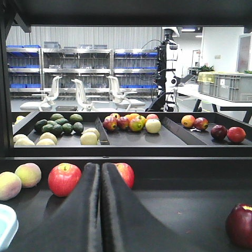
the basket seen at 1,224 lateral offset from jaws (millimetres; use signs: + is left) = 149
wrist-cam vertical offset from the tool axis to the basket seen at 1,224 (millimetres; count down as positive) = 229
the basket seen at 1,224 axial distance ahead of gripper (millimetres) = 221
